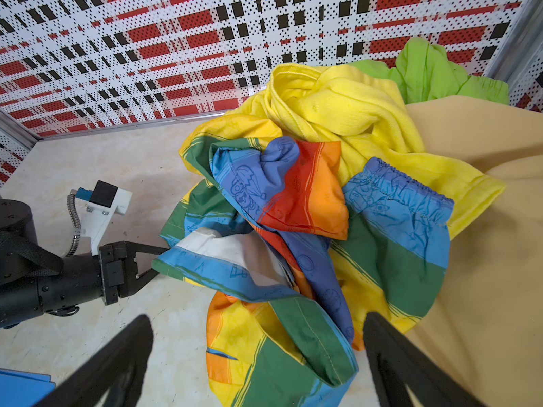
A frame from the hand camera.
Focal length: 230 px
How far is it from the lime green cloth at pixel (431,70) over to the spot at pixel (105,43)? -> Around 600 millimeters.
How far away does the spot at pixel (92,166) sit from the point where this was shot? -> Around 525 millimeters.
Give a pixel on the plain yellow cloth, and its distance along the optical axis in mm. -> (336,102), 235 millimeters
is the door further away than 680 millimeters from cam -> I can't answer that: there isn't a door in the photo.
